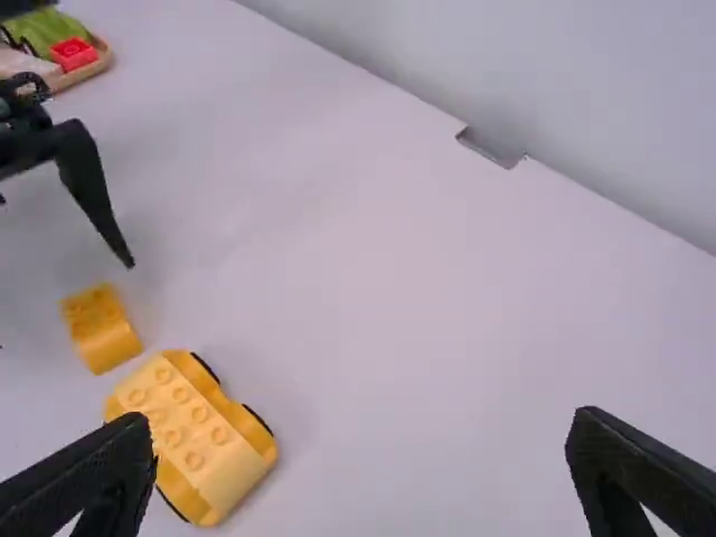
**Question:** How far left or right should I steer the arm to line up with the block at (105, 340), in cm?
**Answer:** Just about 15.8 centimetres left.

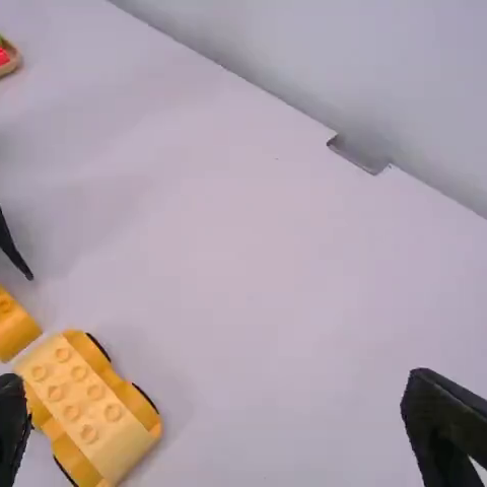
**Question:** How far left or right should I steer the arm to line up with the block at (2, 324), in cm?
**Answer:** Just about 14.4 centimetres left.

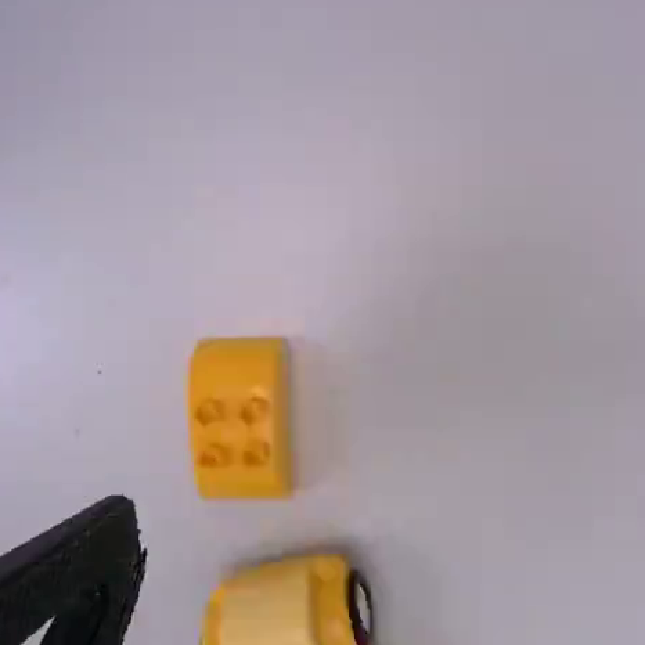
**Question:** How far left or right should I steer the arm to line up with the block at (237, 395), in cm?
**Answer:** Just about 5.5 centimetres left.

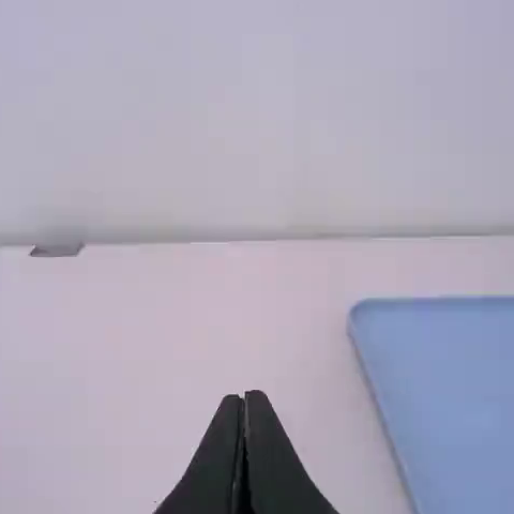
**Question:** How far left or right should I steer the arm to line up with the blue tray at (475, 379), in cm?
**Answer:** Just about 19.4 centimetres right.

